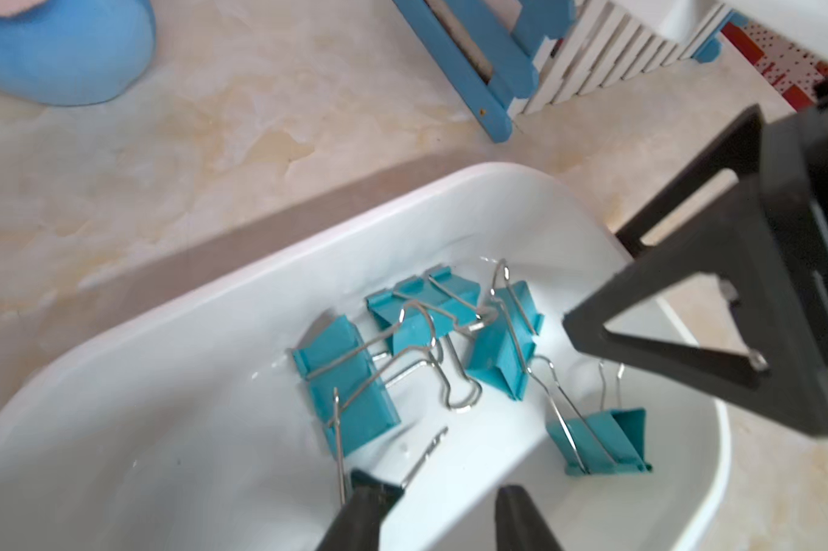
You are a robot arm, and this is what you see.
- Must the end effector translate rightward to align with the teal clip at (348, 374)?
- No.
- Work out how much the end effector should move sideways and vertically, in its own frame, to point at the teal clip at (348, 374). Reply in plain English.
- Shift 38 mm left and 31 mm down.
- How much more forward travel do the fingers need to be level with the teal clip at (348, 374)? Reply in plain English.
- 85 mm more.
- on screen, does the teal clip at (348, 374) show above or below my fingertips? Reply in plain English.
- The teal clip at (348, 374) appears above the fingertips in the camera image.
